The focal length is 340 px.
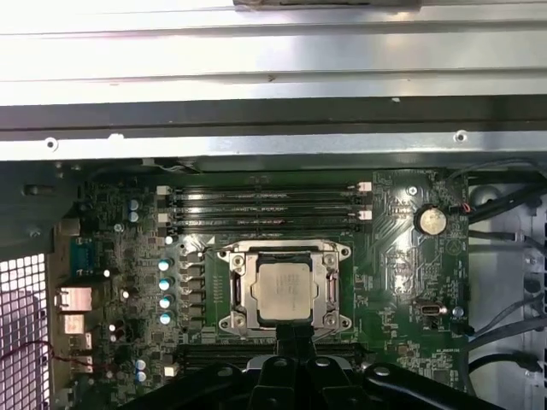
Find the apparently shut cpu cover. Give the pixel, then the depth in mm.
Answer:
(282,254), 260 mm

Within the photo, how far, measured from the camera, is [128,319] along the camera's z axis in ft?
0.87

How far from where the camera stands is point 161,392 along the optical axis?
98 millimetres

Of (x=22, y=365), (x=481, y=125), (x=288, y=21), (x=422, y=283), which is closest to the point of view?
(x=481, y=125)

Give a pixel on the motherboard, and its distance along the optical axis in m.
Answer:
(394, 281), 0.262 m

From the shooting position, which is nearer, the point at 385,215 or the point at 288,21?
the point at 385,215

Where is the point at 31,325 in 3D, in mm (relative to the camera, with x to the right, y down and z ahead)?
(-155, 75, 216)

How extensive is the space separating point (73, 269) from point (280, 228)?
0.16 m

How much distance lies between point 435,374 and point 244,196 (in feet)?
0.67

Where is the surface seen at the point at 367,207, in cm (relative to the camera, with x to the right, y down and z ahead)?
(7.3, -0.1, 25.8)

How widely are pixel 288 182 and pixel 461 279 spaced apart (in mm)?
154

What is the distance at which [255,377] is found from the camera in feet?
0.37

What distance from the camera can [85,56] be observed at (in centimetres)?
28.6

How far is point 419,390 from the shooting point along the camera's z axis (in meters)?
0.10

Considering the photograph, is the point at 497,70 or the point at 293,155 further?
the point at 497,70

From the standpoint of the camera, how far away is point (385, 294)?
0.26m

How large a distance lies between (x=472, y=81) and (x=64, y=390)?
15.72 inches

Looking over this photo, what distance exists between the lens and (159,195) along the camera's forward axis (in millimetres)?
252

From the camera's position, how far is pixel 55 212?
0.21 meters
